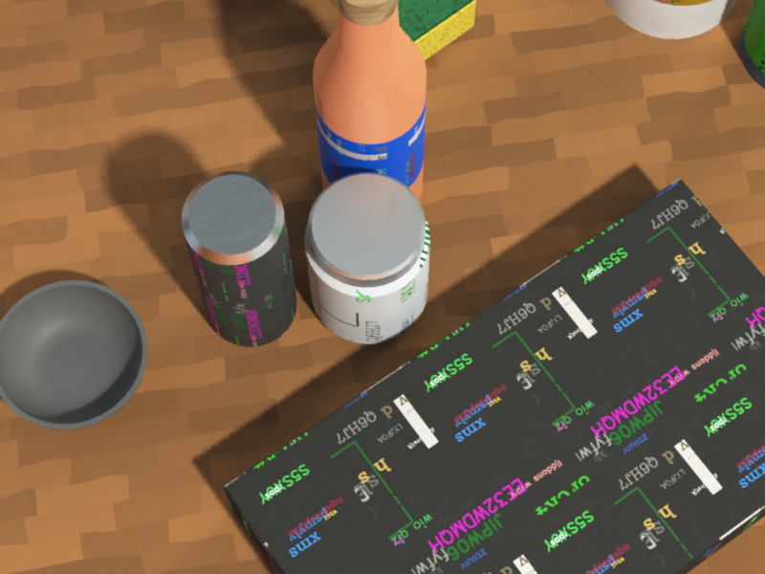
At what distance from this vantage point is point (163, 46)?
3.535 ft

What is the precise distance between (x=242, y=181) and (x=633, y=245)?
8.97 inches

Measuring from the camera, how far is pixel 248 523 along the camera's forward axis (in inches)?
36.31

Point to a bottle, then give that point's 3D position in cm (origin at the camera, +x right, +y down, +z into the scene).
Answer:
(370, 97), at (-0.6, -9.7, 88.8)

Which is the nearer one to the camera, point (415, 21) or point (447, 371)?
point (447, 371)

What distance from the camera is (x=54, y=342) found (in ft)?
3.289

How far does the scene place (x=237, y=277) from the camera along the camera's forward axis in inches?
35.41

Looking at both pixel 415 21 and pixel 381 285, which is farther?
pixel 415 21

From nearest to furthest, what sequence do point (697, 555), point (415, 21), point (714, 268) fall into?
point (697, 555) < point (714, 268) < point (415, 21)

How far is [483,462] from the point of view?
926mm

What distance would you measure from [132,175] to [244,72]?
96 mm

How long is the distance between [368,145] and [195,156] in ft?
0.534

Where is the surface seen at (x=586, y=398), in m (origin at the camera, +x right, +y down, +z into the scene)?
(0.111, 0.060, 0.938)

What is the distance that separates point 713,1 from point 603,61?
7.6cm

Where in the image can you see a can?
(241, 257)

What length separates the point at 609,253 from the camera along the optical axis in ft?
3.179

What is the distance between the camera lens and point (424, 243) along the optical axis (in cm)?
93.1

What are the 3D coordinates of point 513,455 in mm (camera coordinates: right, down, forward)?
(70, 90, 927)

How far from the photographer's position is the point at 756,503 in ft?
3.006
